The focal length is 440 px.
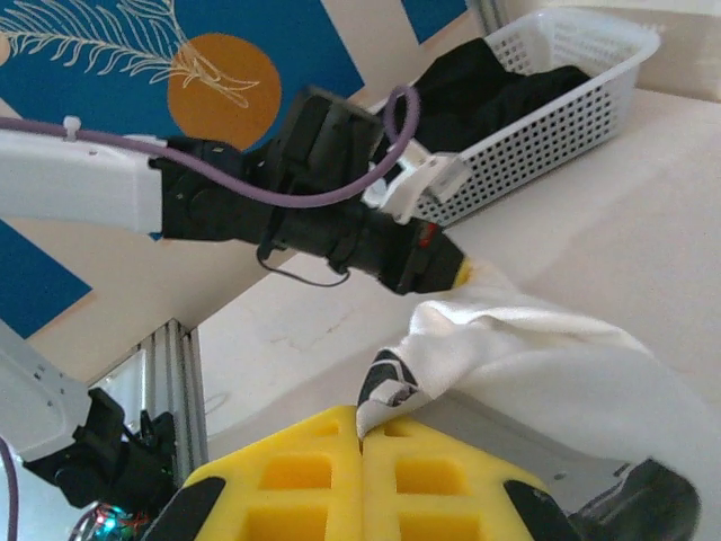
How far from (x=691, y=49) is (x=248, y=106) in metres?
0.549

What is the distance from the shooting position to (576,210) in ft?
1.580

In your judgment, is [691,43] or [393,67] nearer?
[691,43]

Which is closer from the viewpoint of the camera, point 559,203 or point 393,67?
point 559,203

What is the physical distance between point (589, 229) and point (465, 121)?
0.178 metres

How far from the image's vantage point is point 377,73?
694 mm

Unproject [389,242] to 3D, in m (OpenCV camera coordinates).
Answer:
(0.026, -0.023, 0.375)

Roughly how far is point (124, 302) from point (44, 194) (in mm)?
480

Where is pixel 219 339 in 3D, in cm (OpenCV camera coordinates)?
(-20.5, 10.2, 65.1)

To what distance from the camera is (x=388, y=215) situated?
379 millimetres

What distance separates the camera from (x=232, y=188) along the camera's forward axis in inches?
11.57

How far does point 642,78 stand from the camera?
55.7cm

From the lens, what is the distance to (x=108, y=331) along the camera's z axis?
0.729 meters

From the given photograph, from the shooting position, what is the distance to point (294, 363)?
0.538 m

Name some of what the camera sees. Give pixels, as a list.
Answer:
- t-shirt (530, 351)

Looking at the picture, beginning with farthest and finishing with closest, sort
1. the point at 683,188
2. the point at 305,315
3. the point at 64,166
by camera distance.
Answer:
the point at 305,315
the point at 683,188
the point at 64,166

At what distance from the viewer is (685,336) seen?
0.341 metres

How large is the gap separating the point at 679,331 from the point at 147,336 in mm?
746
